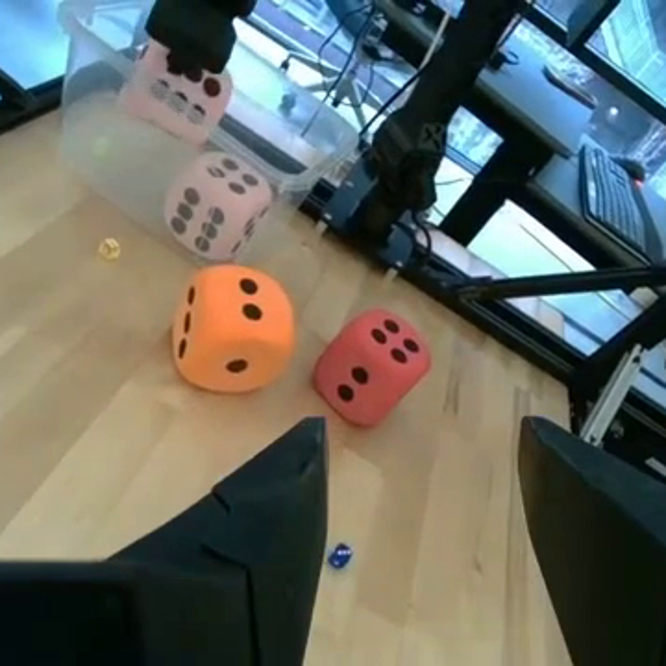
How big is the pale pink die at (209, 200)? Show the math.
True size ≈ 8.3 cm
Opposite edges: (178, 178), (254, 232)
Size in the image = √((254 - 178)² + (232 - 178)²) = 93 px
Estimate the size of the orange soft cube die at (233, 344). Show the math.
True size ≈ 10.3 cm
Opposite edges: (233, 265), (233, 391)
Size in the image = 391 - 265 = 126 px
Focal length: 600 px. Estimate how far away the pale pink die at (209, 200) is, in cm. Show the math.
Distance = focal length × true size / size in the image = 600 × 8.3 / 93 = 53.5 cm
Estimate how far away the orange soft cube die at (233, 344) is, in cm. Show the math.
Distance = focal length × true size / size in the image = 600 × 10.3 / 126 = 49.0 cm
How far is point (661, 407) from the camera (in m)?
0.83
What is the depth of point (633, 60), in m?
3.01
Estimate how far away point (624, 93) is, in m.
3.00
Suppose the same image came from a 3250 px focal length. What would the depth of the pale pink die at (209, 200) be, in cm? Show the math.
Distance = focal length × true size / size in the image = 3250 × 8.3 / 93 = 290.1 cm
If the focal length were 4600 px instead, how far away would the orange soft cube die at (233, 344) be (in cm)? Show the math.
Distance = focal length × true size / size in the image = 4600 × 10.3 / 126 = 376.0 cm
